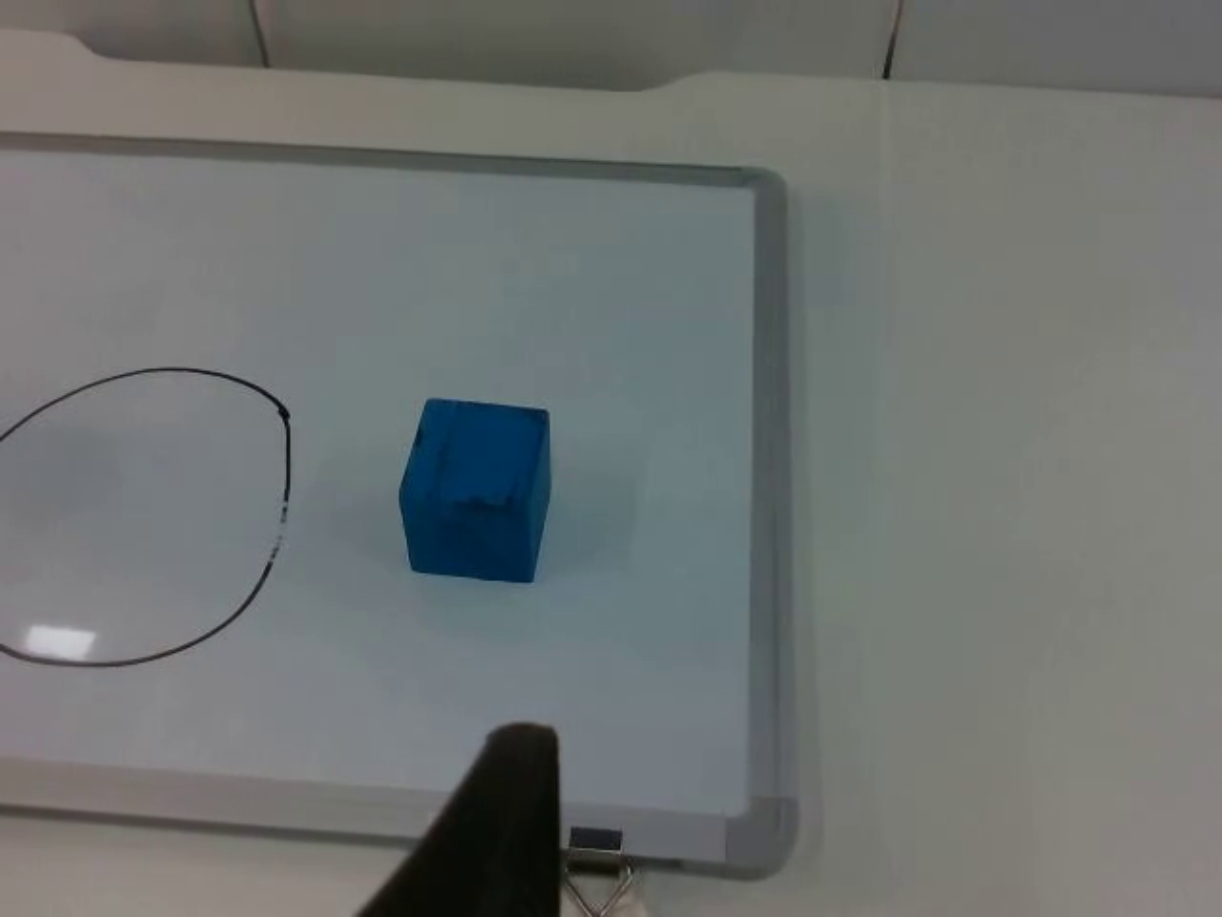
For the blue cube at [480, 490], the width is 6 centimetres.
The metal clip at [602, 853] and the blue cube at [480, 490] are 13 centimetres apart.
